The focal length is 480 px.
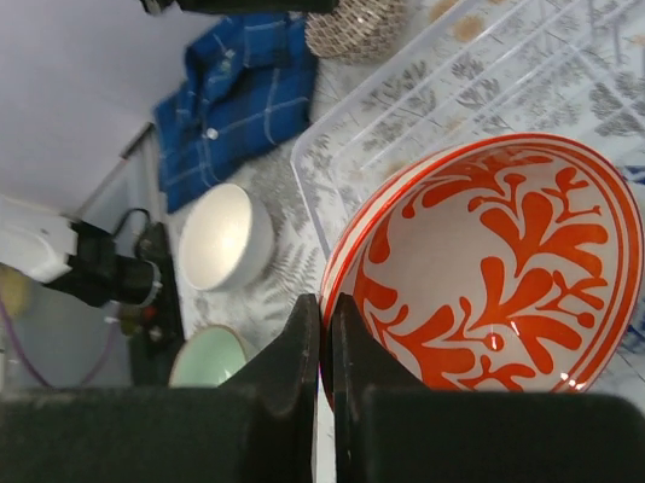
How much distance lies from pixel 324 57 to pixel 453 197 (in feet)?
1.181

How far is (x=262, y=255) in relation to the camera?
49.9cm

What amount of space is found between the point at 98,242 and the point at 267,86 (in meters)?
0.287

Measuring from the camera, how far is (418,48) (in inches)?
19.06

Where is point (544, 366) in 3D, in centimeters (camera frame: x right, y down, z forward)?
(8.3, 4.7, 17.5)

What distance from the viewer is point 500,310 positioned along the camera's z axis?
0.605 feet

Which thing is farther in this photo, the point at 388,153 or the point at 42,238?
the point at 42,238

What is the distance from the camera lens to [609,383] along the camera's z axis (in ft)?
0.972

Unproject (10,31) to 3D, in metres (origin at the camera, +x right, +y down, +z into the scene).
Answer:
(-0.423, -0.284, 0.647)

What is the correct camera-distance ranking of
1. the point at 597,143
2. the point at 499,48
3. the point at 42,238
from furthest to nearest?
the point at 42,238 → the point at 499,48 → the point at 597,143

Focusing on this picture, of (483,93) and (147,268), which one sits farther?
(147,268)

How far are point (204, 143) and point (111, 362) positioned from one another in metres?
0.351

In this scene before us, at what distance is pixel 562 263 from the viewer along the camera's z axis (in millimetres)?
173

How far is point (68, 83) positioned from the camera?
2.387 feet

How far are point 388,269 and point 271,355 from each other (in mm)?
85

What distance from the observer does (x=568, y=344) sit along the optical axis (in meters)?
0.172

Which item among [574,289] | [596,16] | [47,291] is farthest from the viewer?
[47,291]

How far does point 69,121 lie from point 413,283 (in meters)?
0.778

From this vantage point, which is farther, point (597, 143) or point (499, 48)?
point (499, 48)

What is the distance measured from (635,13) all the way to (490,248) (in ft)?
0.989

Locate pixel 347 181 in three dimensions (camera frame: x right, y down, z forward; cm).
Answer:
(2.6, -6.2, 49.5)

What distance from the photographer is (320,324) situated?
0.391ft

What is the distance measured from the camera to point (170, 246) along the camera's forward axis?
0.681 metres
